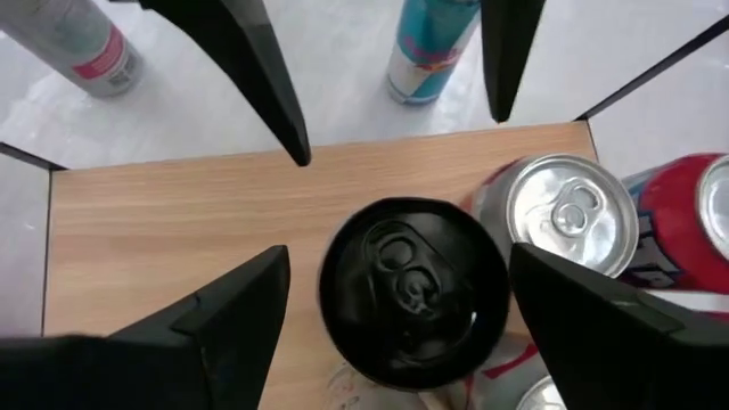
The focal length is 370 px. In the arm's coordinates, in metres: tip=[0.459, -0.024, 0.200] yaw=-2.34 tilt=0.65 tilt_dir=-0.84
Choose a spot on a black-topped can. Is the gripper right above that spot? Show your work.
Black-topped can: pixel (412, 290)
Where the gripper would land: (399, 267)
Error right in the picture ≈ 0.003 m
Error up in the picture ≈ -0.007 m
Picture right, in the arm's axes = (cos(yaw), sin(yaw)) = (cos(-2.34), sin(-2.34)) = (-0.696, -0.718)
Picture up, in the arm's axes = (-sin(yaw), cos(yaw)) = (0.718, -0.696)
Move = error right × picture right + error up × picture up = 0.003 × (-0.696, -0.718) + (-0.007) × (0.718, -0.696) = (-0.007, 0.003) m
New position = tip + move = (0.459, -0.024) + (-0.007, 0.003) = (0.452, -0.021) m
Distance to move = √((-0.007)² + 0.003²) = 0.008 m
Lined up (within 0.02 m)? 0.008 < 0.02, so yes
